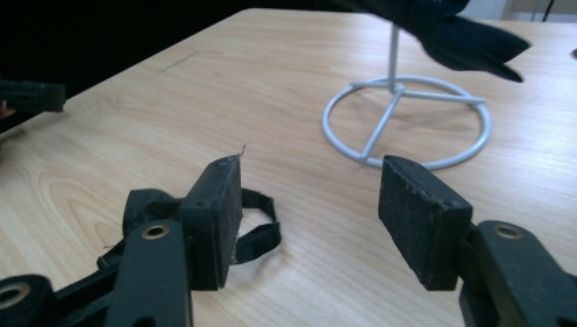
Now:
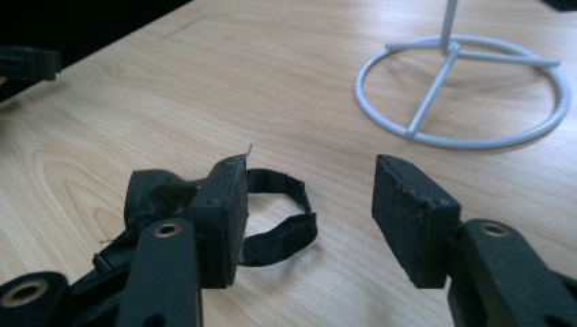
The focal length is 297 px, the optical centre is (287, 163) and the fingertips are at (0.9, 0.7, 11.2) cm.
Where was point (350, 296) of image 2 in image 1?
[306, 289]
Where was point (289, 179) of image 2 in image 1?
[261, 196]
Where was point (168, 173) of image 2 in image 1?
[160, 192]
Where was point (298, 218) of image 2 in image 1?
[265, 227]
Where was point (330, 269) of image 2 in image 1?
[291, 268]
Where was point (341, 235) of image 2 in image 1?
[302, 241]
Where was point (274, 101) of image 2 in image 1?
[254, 130]
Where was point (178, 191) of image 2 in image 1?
[169, 207]
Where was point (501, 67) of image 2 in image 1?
[442, 103]
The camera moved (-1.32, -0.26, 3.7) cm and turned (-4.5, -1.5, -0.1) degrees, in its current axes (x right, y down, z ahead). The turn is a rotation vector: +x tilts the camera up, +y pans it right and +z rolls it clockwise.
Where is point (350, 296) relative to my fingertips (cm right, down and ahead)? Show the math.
Same point in image 1: (306, 289)
Lens distortion: small
With the camera's turn undone = (306, 289) rotated by (4.5, 1.5, 0.1) degrees = (313, 263)
Shift in x = 313 - 350 = -37 px
Pixels from centre = 313 - 287 = 26 px
Depth = (focal length * move right - pixels from centre * move ahead) / shift = (297 * (-1.32) - 26 * 3.7) / (-37) = (-392.04 - 96.2) / (-37) = -488.24 / (-37) = 13.2 cm
Right of the camera = (x - centre x) * depth / focal length = (350 - 287) * 13.2 / 297 = 2.8 cm
Down from the camera = (y - centre y) * depth / focal length = (296 - 163) * 13.2 / 297 = 5.9 cm
Offset = (right, down, depth) - fingertips = (2.8, 5.9, 13.2) - (0.9, 0.7, 11.2) = (1.9, 5.2, 2.0) cm
Between the fingers? no
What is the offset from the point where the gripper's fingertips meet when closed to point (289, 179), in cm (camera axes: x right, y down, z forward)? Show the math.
Same point in image 1: (261, 196)
Lens distortion: small
With the camera's turn undone = (261, 196) rotated by (4.5, 1.5, 0.1) degrees = (269, 172)
Shift in x = 269 - 289 = -20 px
Pixels from centre = 269 - 287 = -18 px
Depth = (focal length * move right - pixels from centre * move ahead) / shift = (297 * (-1.32) - (-18) * 3.7) / (-20) = (-392.04 - (-66.6)) / (-20) = -325.44 / (-20) = 16.3 cm
Right of the camera = (x - centre x) * depth / focal length = (289 - 287) * 16.3 / 297 = 0.1 cm
Down from the camera = (y - centre y) * depth / focal length = (179 - 163) * 16.3 / 297 = 0.9 cm
Offset = (right, down, depth) - fingertips = (0.1, 0.9, 16.3) - (0.9, 0.7, 11.2) = (-0.8, 0.2, 5.1) cm
Between the fingers? no
